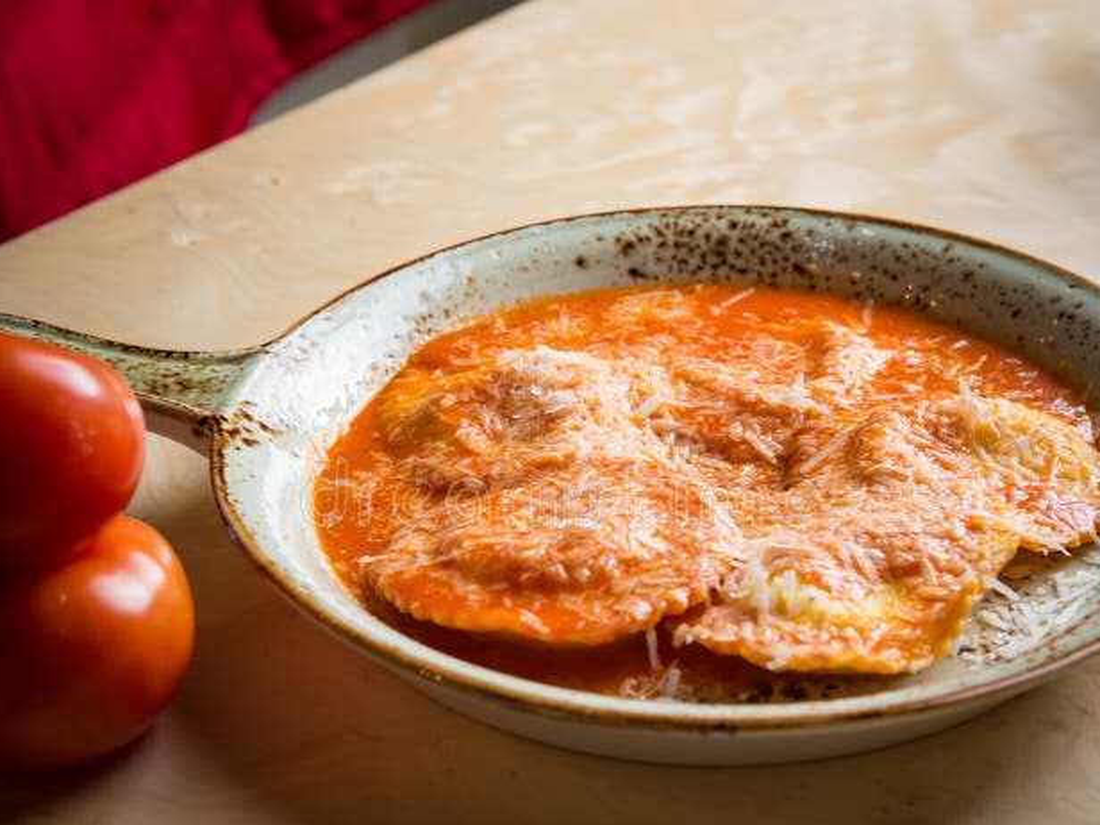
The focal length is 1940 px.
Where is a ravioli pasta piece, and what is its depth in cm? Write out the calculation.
Location: (906, 534)
Edge pixels: (709, 649), (1081, 434)
Span in the image = √((1081 - 709)² + (649 - 434)²) = 430 px
True span ≈ 8.9 cm
Depth = focal length · true span / span in the image = 1940 · 8.9 / 430 = 40.2 cm
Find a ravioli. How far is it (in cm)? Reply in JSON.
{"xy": [713, 477], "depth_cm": 43.9}
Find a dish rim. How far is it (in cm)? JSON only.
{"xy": [733, 711], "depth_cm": 34.2}
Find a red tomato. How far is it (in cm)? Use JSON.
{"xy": [45, 649], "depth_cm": 36.3}
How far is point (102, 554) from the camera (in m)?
0.375
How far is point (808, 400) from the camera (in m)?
0.456
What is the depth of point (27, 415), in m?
0.356
